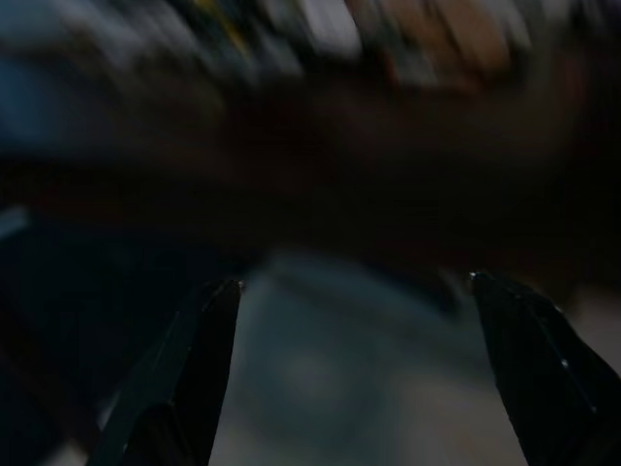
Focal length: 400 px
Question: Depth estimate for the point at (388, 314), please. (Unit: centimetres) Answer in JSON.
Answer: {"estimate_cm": 86.9}

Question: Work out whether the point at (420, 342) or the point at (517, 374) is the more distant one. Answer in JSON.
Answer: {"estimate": "point at (420, 342)"}

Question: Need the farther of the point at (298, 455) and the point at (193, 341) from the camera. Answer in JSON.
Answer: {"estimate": "point at (298, 455)"}

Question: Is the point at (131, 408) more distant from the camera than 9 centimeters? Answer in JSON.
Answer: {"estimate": false}

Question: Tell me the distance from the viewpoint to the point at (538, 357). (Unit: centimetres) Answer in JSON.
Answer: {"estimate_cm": 7.7}

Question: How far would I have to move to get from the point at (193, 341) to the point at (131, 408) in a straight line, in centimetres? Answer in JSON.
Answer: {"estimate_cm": 1.5}

